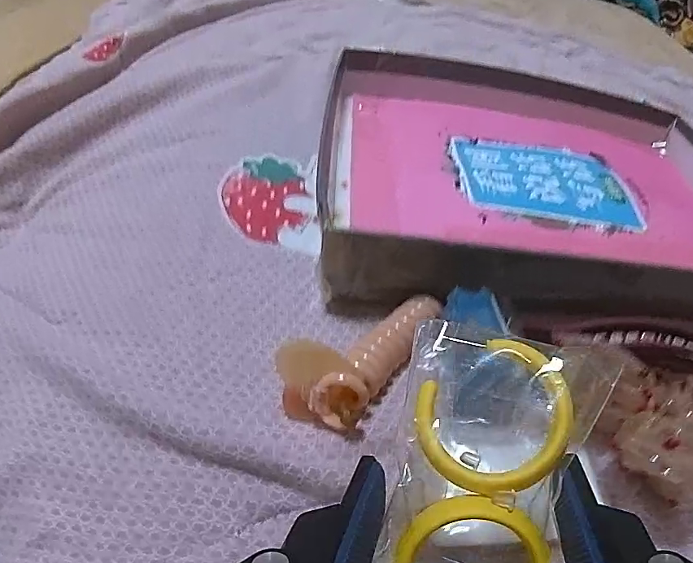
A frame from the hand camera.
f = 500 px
bag in view: Yes
depth to the spot at (385,335): 19.1 cm
depth at the spot at (59,291): 21.1 cm
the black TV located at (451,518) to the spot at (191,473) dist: Not visible
